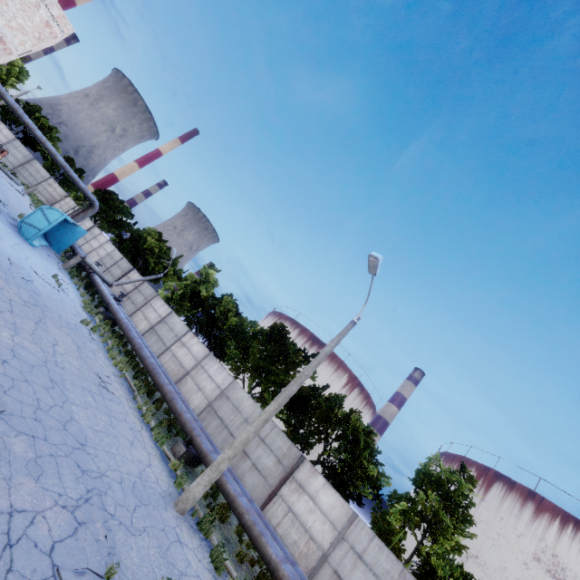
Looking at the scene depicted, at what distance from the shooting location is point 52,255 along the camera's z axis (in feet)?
72.3

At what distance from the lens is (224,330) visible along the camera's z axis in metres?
25.0

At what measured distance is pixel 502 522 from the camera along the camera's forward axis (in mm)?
55500

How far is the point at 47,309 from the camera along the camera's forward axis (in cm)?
1247

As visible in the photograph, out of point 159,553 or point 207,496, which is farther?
point 207,496

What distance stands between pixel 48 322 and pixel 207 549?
394 inches

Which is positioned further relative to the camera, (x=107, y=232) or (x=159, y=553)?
(x=107, y=232)

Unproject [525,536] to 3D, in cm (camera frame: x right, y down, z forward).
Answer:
(4273, 4470, 5269)

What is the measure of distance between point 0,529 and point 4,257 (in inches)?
513

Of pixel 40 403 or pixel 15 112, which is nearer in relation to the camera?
pixel 40 403

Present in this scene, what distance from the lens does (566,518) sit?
52.1 metres

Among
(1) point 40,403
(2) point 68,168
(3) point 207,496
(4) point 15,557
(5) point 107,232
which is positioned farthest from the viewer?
(5) point 107,232

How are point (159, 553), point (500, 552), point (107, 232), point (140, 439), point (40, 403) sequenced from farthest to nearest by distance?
point (500, 552) > point (107, 232) > point (140, 439) > point (40, 403) > point (159, 553)

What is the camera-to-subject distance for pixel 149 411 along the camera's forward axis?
1354cm

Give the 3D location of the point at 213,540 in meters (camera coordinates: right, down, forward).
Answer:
(-2.38, 7.80, 9.02)

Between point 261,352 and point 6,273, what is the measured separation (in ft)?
43.8

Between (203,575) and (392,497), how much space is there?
9650 millimetres

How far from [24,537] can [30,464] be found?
151cm

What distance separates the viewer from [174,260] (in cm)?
3597

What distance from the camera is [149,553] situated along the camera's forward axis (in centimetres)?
625

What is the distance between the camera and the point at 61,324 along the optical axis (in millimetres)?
12438

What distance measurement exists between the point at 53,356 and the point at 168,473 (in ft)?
18.3

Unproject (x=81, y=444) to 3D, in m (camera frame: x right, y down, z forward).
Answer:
(-5.23, 3.87, 7.27)
